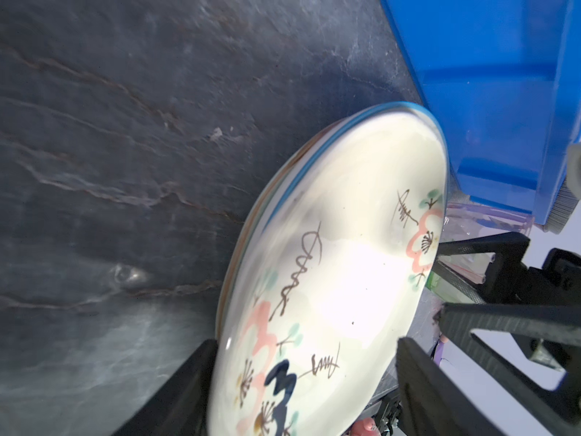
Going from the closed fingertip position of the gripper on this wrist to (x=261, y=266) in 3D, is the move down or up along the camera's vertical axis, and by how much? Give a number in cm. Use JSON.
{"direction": "up", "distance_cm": 3.3}

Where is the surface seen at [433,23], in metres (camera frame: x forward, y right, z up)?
(0.136, 0.083, 0.106)

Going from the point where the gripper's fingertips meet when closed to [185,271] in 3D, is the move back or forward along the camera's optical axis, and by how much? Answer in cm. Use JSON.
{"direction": "forward", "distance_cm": 2.2}

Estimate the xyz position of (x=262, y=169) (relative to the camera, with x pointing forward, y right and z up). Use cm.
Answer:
(12.6, -1.4, 2.3)

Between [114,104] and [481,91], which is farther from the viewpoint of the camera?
[481,91]

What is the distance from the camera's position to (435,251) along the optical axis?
0.21 meters

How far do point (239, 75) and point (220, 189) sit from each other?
4.6 centimetres

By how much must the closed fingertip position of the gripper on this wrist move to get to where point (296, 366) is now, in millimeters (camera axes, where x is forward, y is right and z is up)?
(49, -1, -31)

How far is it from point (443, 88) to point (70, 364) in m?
0.26

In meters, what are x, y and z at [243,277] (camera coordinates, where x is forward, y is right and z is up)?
(0.090, -0.017, -0.020)

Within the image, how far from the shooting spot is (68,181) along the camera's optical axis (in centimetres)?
8.2

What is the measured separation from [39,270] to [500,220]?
0.34m

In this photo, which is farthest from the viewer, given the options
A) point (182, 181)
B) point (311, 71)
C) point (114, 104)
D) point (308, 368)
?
point (308, 368)

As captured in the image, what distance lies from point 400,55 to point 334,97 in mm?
76

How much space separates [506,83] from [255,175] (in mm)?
160

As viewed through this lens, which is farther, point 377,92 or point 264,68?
point 377,92

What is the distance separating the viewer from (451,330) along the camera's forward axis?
0.431ft

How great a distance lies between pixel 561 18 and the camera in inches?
3.88

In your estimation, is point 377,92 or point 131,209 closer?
point 131,209

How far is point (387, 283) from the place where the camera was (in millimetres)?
194

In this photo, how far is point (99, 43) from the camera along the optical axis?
0.08m

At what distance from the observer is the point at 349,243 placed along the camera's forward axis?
0.15m

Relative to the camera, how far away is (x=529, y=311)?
0.11 m

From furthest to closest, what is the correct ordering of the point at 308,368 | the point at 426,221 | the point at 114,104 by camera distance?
the point at 426,221 > the point at 308,368 > the point at 114,104

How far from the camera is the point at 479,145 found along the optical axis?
21.5 cm

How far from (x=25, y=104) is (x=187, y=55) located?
0.159 ft

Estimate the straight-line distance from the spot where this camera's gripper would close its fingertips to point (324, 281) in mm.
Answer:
55
